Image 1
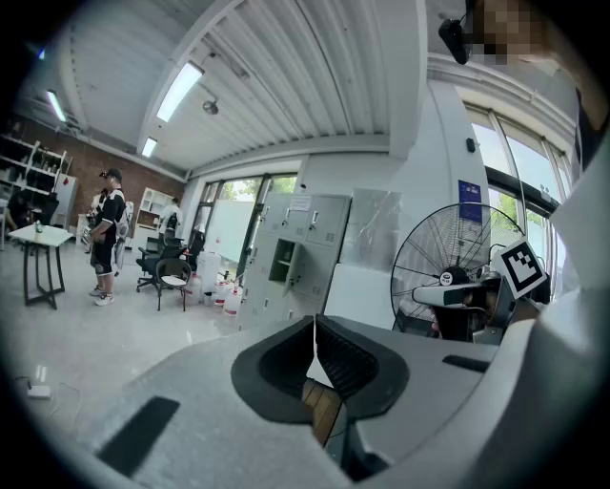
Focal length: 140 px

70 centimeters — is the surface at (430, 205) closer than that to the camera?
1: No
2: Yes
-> 1
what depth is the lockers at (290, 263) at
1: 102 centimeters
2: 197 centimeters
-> 1
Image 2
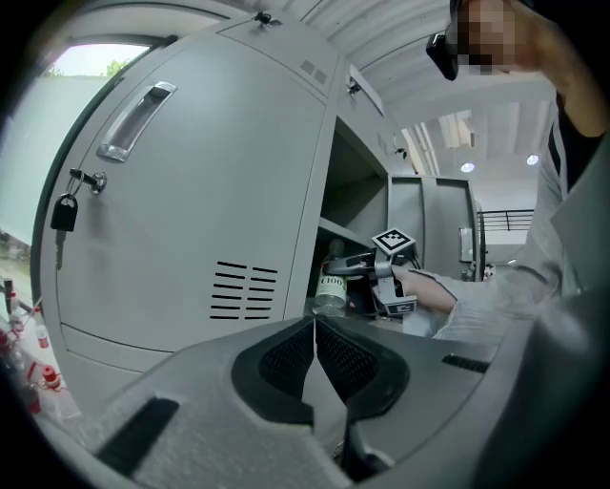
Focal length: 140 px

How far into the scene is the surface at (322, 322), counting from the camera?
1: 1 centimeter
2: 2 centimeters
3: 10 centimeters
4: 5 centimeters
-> 3
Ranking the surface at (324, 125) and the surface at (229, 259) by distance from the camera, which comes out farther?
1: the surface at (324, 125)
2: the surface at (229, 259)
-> 1
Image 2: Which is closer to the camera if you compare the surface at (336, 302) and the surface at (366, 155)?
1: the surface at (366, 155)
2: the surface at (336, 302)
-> 2
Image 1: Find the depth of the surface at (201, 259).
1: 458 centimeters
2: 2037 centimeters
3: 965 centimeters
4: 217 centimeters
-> 4
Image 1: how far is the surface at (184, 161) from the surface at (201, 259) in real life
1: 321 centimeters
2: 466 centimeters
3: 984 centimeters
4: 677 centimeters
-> 1
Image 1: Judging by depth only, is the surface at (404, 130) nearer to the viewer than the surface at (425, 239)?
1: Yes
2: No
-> 2
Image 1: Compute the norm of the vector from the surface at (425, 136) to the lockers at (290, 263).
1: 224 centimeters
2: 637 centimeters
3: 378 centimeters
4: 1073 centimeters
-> 1
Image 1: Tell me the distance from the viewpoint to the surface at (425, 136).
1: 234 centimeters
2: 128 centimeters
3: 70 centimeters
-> 2
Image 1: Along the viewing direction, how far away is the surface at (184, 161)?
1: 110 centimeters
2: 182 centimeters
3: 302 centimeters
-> 3
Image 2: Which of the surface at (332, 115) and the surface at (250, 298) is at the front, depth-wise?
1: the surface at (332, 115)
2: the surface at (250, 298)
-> 2
